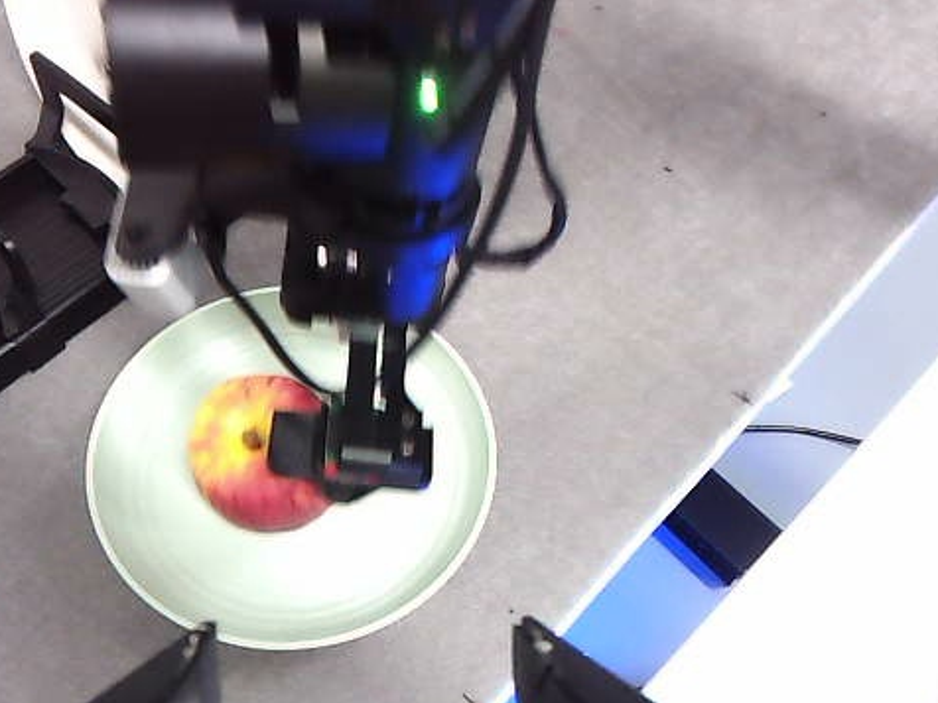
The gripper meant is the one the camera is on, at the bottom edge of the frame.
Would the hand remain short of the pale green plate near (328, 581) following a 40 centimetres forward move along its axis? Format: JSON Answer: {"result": false}
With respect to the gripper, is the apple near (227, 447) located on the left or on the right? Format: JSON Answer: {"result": "left"}
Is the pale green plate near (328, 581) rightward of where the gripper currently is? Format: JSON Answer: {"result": false}
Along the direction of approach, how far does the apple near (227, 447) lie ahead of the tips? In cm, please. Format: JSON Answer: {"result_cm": 26.4}
